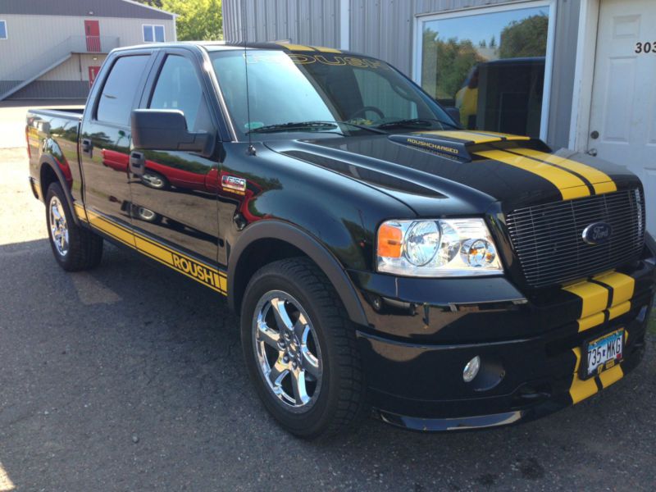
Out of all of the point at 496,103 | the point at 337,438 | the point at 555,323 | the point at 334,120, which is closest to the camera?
the point at 555,323

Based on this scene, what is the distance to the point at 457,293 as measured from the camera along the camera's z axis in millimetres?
2330

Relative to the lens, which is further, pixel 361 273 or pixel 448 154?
pixel 448 154

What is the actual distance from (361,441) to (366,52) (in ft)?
20.6

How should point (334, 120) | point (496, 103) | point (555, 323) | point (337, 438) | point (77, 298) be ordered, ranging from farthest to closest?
point (496, 103) > point (77, 298) > point (334, 120) > point (337, 438) > point (555, 323)

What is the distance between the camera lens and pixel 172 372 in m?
3.71

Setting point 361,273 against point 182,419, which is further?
point 182,419

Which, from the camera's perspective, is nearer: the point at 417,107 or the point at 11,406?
the point at 11,406

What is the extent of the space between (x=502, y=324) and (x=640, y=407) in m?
1.46

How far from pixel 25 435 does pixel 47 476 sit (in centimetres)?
41

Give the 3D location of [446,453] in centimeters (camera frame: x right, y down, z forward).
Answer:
(55, 97, 290)

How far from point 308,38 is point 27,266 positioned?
533cm

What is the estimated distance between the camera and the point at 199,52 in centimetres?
366

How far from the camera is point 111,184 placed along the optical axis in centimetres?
437

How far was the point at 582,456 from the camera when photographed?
2859 mm

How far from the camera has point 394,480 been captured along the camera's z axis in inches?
106

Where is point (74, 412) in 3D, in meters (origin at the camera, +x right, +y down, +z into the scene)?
(-1.33, 0.87, 3.25)

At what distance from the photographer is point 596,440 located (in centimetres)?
299

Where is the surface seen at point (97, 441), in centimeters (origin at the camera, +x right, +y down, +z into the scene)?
(-111, 94, 299)

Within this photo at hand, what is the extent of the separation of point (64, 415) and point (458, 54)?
591 centimetres

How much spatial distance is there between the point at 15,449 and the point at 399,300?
1.98 meters

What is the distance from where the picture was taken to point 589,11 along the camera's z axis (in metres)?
5.79

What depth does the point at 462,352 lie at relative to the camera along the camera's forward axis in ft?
7.76
